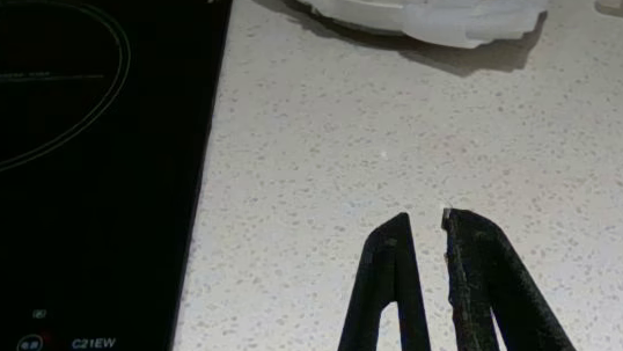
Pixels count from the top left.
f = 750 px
- From this vantage point, how far off is the spot at (243,314)?
- Approx. 37.9 cm.
- Find the difference in distance from the camera, the spot at (610,134) versus the spot at (79,345).
- Approx. 7.2 cm.
- Tell me the distance from the viewpoint to the spot at (173,326).
- Approx. 37.6 cm.
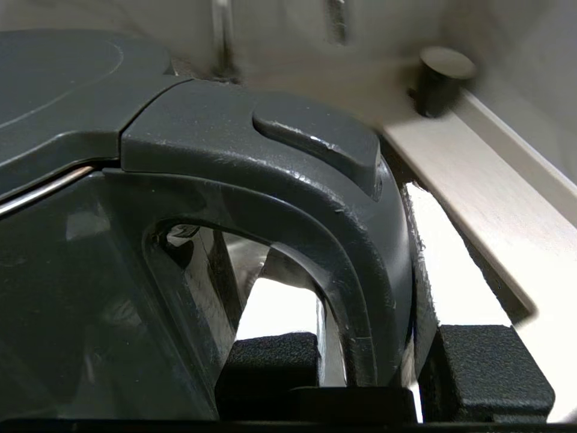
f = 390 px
- From this vantage point, how far off is the spot at (537,267)?
- Approx. 50.6 cm.
- Tell me the distance from the viewpoint to the spot at (482,121).
- Approx. 65.1 cm.
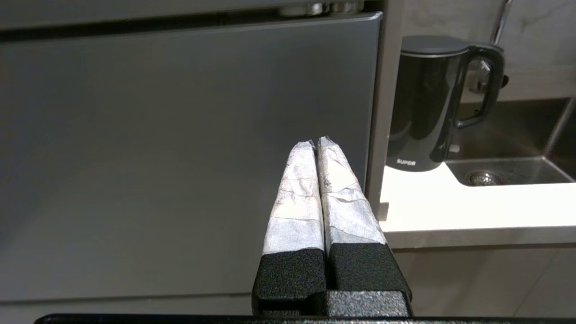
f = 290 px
- From this vantage point, how far off is the spot at (166,104)?
- Approx. 25.3 cm.
- Tell me the distance from the viewpoint to the spot at (263,217).
- Approx. 33.3 cm.
